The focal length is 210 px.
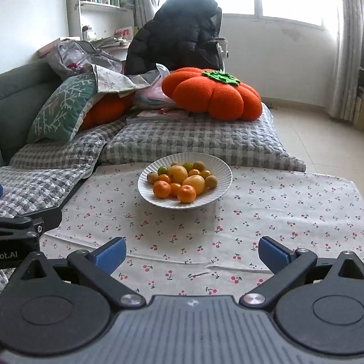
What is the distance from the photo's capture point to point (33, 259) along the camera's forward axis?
0.221 ft

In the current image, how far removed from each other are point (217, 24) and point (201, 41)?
249 millimetres

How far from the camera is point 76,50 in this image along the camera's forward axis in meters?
0.938

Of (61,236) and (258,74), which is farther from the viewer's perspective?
(258,74)

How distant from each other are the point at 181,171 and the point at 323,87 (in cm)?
240.4

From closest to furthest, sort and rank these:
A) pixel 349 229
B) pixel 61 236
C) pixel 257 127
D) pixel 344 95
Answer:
1. pixel 349 229
2. pixel 61 236
3. pixel 257 127
4. pixel 344 95

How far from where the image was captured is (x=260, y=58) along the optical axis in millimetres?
1939

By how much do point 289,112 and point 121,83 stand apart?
1990mm

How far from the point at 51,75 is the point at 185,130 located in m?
0.900

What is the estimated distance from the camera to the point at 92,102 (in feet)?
2.233

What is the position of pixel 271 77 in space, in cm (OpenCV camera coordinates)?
(101.8, -122.0, 203.9)

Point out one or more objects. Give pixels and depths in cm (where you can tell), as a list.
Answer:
- cherry-print cloth [292, 213]: 40.4 cm
- plate [223, 179]: 45.7 cm
- grey checked cushion [194, 140]: 57.9 cm
- fruit [183, 182]

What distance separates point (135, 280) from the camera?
31.6 centimetres

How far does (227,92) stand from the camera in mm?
596

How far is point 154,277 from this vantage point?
0.320 meters

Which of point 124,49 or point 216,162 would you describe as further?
point 124,49

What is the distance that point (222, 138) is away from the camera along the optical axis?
1.866 feet

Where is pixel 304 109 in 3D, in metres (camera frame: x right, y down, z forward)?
(1.460, -0.889, 2.081)
